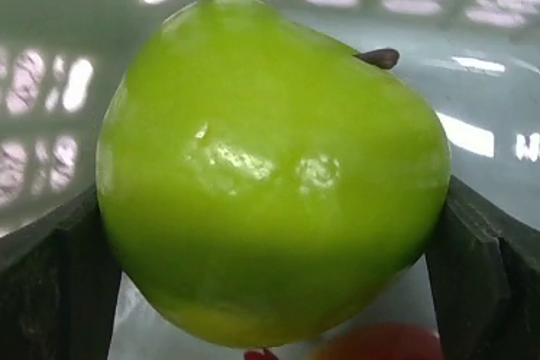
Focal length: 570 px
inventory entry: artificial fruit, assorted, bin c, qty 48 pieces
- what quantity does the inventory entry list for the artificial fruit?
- 48 pieces
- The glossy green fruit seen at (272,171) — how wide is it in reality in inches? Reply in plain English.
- The width across the glossy green fruit seen at (272,171) works out to 2.7 inches.
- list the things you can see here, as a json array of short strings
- ["green fruit with a brown stem", "two dark gripper fingers", "reddish rounded object", "small red thing at the bottom edge", "pale glossy surface"]
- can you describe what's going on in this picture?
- a shiny green fruit with a short brown stem sits between two dark gripper fingers. behind it is a pale, glossy surface with bright light reflections, and something reddish peeks in at the bottom edge.
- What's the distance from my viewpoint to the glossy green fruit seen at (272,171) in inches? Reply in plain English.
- The camera's distance to the glossy green fruit seen at (272,171) comes out to 3.9 inches.
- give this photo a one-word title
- grasp
